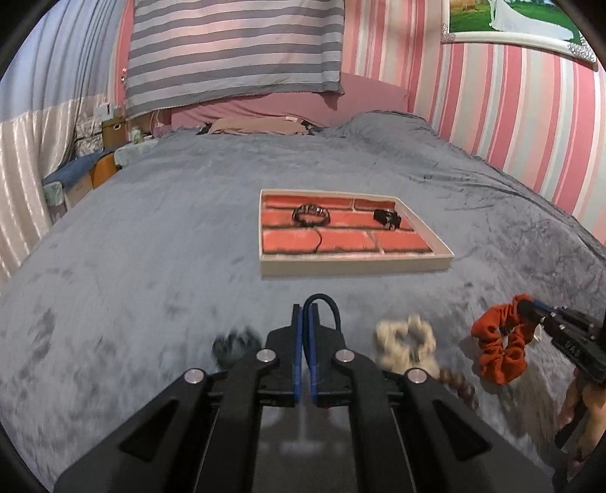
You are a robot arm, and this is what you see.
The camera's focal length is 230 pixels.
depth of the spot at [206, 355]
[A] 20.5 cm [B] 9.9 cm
A
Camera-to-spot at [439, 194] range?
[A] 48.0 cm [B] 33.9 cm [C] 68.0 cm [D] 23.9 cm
C
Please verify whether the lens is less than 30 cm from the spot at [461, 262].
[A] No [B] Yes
A
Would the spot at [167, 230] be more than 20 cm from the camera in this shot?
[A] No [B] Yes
B
